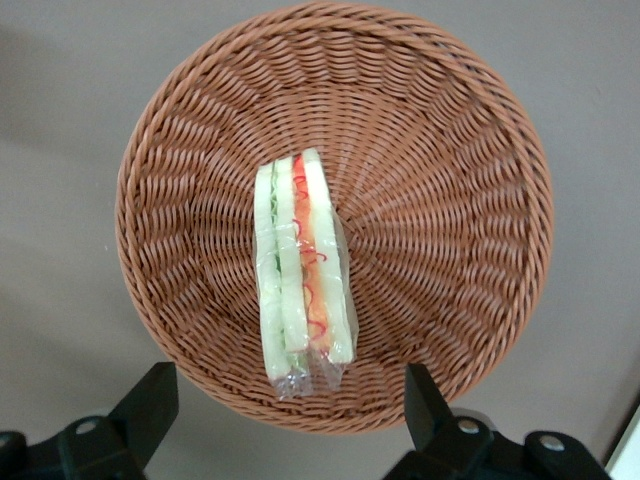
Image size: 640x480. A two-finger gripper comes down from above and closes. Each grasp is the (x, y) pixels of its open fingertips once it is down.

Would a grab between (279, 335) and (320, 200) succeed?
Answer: No

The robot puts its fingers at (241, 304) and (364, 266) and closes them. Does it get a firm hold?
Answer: Yes

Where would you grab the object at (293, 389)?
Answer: [[239, 280], [358, 244]]

